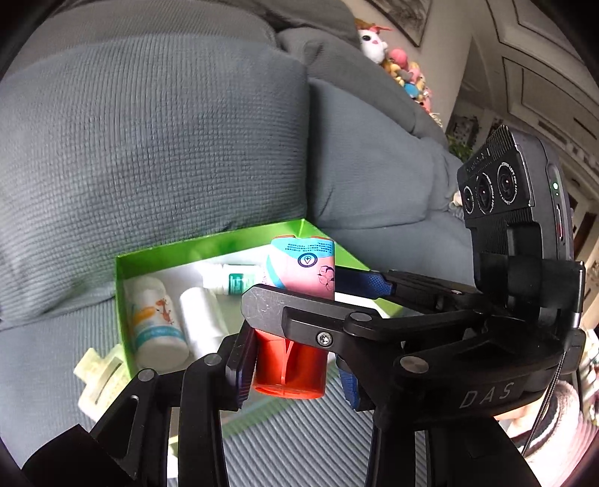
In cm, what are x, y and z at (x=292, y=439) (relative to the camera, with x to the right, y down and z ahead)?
(-0.3, 16.8, 16.1)

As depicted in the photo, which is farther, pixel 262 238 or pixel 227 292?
pixel 262 238

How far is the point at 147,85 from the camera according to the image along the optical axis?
0.159m

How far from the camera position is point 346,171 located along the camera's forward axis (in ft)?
1.542

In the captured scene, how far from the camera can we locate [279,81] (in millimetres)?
261

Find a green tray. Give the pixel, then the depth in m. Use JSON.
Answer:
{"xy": [210, 244], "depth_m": 0.276}

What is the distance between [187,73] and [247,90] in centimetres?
8.1

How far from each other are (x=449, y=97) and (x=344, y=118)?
1.692 meters

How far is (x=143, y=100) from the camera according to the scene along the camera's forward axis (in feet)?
0.535

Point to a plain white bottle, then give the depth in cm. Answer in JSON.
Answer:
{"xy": [200, 318], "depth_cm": 20.5}

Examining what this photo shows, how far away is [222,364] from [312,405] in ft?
0.564

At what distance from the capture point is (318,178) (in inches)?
17.49

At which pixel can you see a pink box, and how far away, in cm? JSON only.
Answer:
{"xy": [303, 262], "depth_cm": 11.2}

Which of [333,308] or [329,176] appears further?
[329,176]

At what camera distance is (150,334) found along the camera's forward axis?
0.166 m

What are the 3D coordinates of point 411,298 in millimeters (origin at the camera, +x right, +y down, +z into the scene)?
(72, 27, 130)

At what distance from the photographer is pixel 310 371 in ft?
0.296

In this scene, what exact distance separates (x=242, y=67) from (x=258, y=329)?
1.004ft

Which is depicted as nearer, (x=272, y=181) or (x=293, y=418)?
(x=293, y=418)

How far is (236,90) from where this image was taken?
22.5cm
